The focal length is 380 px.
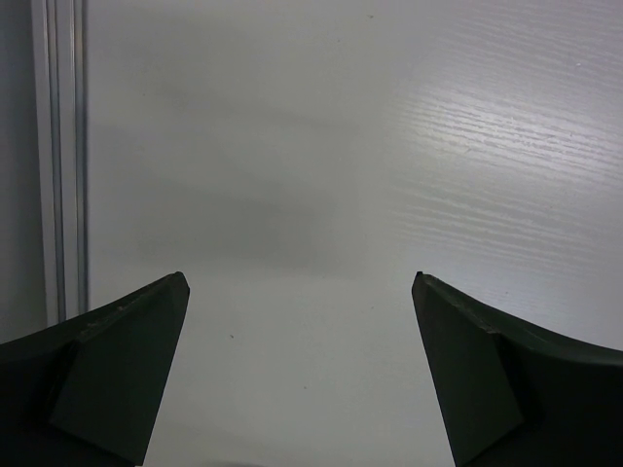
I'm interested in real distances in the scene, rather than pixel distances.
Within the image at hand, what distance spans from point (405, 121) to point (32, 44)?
230 millimetres

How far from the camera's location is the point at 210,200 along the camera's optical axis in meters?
0.25

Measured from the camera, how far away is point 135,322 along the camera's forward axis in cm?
10.7

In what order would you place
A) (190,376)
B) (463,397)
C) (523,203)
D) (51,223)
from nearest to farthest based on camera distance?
1. (463,397)
2. (523,203)
3. (51,223)
4. (190,376)

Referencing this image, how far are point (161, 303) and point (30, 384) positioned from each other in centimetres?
5.6

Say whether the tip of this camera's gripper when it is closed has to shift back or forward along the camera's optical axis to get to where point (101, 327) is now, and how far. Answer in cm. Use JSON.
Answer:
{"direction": "back", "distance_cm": 5.8}

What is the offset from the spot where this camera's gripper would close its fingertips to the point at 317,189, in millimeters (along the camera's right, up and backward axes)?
(8, 47, -93)

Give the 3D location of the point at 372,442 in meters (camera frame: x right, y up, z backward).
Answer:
(0.046, -0.169, -0.307)

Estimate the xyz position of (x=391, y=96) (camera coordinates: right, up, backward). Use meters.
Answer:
(0.045, 0.080, -0.221)

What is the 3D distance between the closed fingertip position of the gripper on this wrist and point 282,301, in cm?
12.7

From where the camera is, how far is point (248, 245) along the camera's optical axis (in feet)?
0.85

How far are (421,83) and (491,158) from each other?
6.1 centimetres

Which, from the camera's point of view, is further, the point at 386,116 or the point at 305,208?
the point at 305,208

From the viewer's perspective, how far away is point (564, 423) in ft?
0.20

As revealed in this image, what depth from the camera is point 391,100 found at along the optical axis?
0.729 ft

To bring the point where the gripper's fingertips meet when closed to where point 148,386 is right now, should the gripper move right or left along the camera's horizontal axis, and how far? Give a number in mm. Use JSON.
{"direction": "left", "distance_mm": 44}

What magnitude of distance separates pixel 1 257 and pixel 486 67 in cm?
35.3

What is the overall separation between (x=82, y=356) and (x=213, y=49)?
0.629 ft

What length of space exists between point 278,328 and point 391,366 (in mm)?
88

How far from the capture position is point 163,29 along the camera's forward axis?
8.58 inches

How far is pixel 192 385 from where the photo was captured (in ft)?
0.99

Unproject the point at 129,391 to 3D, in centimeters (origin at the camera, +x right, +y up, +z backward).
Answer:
(-5.1, -4.3, -10.3)

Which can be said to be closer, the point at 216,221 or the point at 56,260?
the point at 216,221

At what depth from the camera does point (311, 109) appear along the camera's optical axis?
0.744ft

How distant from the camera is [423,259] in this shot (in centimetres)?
25.3

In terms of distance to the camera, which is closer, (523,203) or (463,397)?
(463,397)

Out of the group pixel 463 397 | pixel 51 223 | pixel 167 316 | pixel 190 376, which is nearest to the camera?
pixel 463 397
